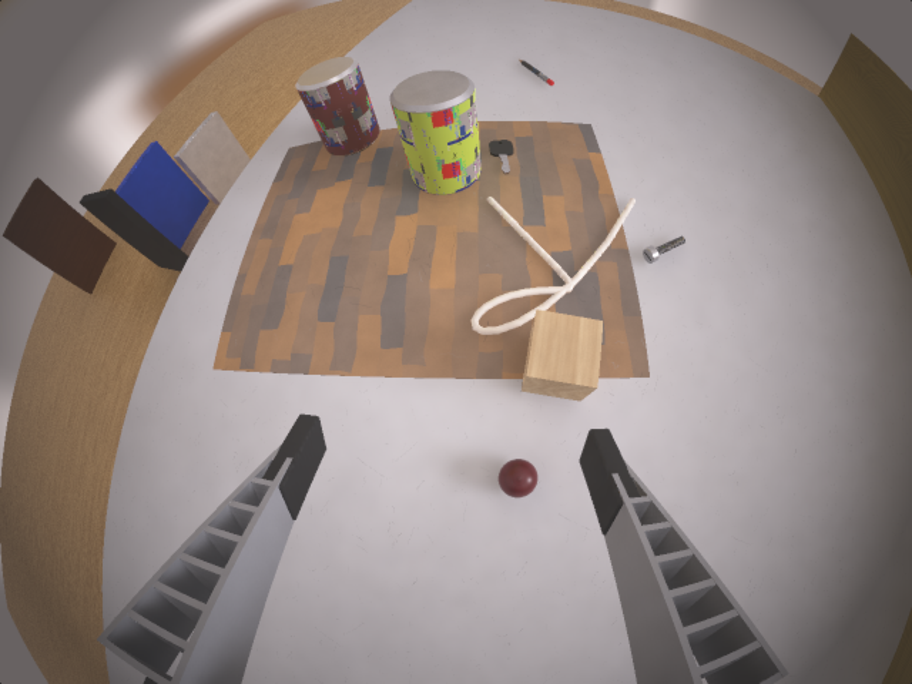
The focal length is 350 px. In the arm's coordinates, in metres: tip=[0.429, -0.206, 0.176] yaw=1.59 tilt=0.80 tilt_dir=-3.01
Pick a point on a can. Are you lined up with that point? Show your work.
Can: at (439, 130)
Spot straight below the gripper: (473, 454)
Error right in the picture ≈ -0.028 m
Error up in the picture ≈ 0.243 m
Picture right, in the arm's axes = (cos(yaw), sin(yaw)) = (cos(1.59), sin(1.59)) = (-0.019, 1.000)
Picture up, in the arm's axes = (-sin(yaw), cos(yaw)) = (-1.000, -0.019)
Move = error right · picture right + error up · picture up = -0.028 · (-0.019, 1.000) + 0.243 · (-1.000, -0.019) = (-0.242, -0.033) m
Target = tip + move = (0.429, -0.206) + (-0.242, -0.033) = (0.187, -0.239) m
Length of the move = √((-0.242)² + (-0.033)²) = 0.244 m
Lined up (within 0.02 m)? 0.244 ≥ 0.02, so no
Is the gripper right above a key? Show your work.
Key: at (502, 153)
Spot straight below the gripper: (473, 454)
Error right in the picture ≈ 0.026 m
Error up in the picture ≈ 0.307 m
Picture right, in the arm's axes = (cos(yaw), sin(yaw)) = (cos(1.59), sin(1.59)) = (-0.019, 1.000)
Picture up, in the arm's axes = (-sin(yaw), cos(yaw)) = (-1.000, -0.019)
Move = error right · picture right + error up · picture up = 0.026 · (-0.019, 1.000) + 0.307 · (-1.000, -0.019) = (-0.307, 0.020) m
Target = tip + move = (0.429, -0.206) + (-0.307, 0.020) = (0.122, -0.186) m
Length of the move = √((-0.307)² + 0.020²) = 0.308 m
Lined up (within 0.02 m)? 0.308 ≥ 0.02, so no
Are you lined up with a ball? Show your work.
Ball: at (517, 478)
Spot straight below the gripper: (473, 454)
Error right in the picture ≈ 0.032 m
Error up in the picture ≈ -0.017 m
Picture right, in the arm's axes = (cos(yaw), sin(yaw)) = (cos(1.59), sin(1.59)) = (-0.019, 1.000)
Picture up, in the arm's axes = (-sin(yaw), cos(yaw)) = (-1.000, -0.019)
Move = error right · picture right + error up · picture up = 0.032 · (-0.019, 1.000) + (-0.017) · (-1.000, -0.019) = (0.016, 0.032) m
Target = tip + move = (0.429, -0.206) + (0.016, 0.032) = (0.445, -0.174) m
Length of the move = √(0.016² + 0.032²) = 0.036 m
Lined up (within 0.02 m)? 0.036 ≥ 0.02, so no
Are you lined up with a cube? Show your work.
Cube: at (563, 355)
Spot straight below the gripper: (473, 454)
Error right in the picture ≈ 0.060 m
Error up in the picture ≈ 0.062 m
Picture right, in the arm's axes = (cos(yaw), sin(yaw)) = (cos(1.59), sin(1.59)) = (-0.019, 1.000)
Picture up, in the arm's axes = (-sin(yaw), cos(yaw)) = (-1.000, -0.019)
Move = error right · picture right + error up · picture up = 0.060 · (-0.019, 1.000) + 0.062 · (-1.000, -0.019) = (-0.063, 0.059) m
Target = tip + move = (0.429, -0.206) + (-0.063, 0.059) = (0.366, -0.147) m
Length of the move = √((-0.063)² + 0.059²) = 0.086 m
Lined up (within 0.02 m)? 0.086 ≥ 0.02, so no
